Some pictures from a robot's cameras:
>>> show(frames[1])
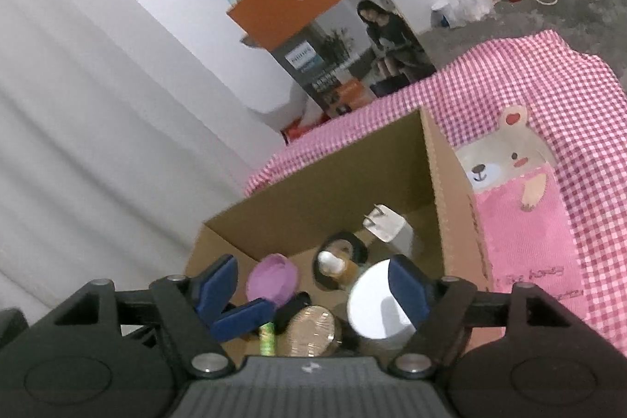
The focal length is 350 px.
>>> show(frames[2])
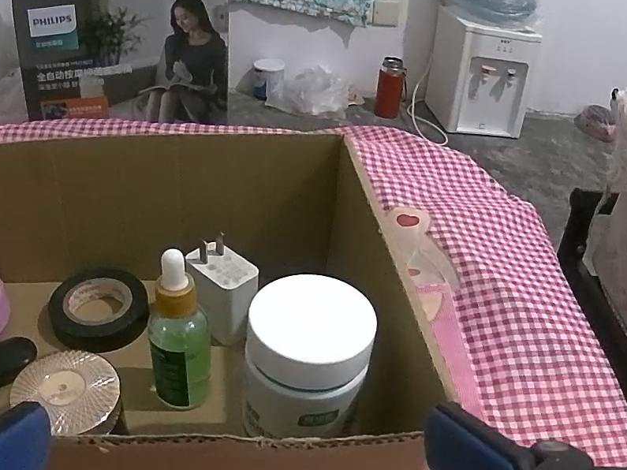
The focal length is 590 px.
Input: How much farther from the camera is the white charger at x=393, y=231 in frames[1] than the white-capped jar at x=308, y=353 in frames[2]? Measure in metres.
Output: 0.089 metres.
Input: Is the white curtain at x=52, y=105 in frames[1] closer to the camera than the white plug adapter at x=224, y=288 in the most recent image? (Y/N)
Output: N.
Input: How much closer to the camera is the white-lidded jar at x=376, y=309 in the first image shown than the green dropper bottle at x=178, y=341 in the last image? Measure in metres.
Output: 0.106 metres.
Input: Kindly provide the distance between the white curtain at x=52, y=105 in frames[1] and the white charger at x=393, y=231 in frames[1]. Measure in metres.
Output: About 1.358 metres.
